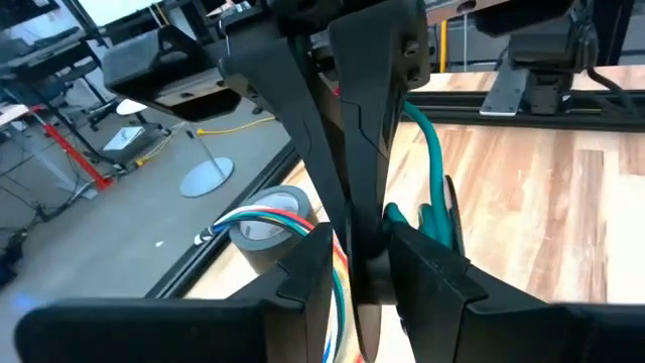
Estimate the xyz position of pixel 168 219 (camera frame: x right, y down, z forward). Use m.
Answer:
(-1.003, 0.220, 2.077)

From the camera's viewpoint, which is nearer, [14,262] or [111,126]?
[14,262]

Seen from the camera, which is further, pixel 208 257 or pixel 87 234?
pixel 87 234

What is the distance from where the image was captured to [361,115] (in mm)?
112

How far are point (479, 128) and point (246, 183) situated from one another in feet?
5.797

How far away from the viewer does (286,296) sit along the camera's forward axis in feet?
0.196

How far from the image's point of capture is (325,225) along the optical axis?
103mm

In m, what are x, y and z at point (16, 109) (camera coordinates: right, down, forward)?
(-2.202, -0.538, 2.303)

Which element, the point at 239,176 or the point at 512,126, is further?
the point at 239,176

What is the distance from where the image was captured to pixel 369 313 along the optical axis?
0.115m

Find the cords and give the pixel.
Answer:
[266,218]

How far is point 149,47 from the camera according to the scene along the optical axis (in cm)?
12.5

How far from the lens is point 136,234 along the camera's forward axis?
2060 mm

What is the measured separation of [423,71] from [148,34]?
10.9 centimetres

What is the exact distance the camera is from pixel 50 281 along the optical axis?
1.958 meters

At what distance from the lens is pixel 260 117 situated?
9.307ft

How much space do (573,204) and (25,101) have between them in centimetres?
344.6

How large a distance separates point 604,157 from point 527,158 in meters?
0.083
